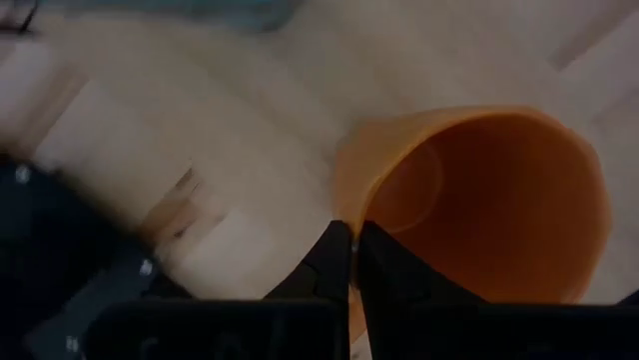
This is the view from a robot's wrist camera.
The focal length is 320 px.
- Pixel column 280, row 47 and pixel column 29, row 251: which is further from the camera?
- Of the pair pixel column 280, row 47 and pixel column 29, row 251, the one farther out is pixel column 29, row 251.
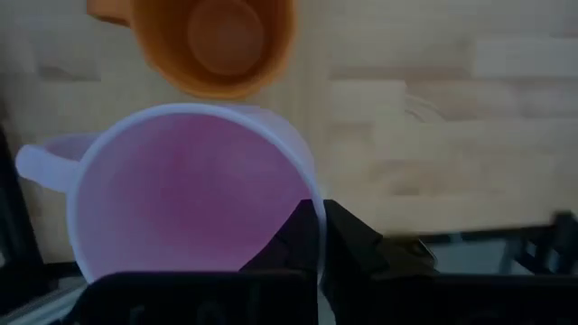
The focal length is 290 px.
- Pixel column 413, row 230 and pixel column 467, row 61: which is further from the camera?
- Of the pair pixel column 413, row 230 and pixel column 467, row 61, the one farther out is pixel column 413, row 230.
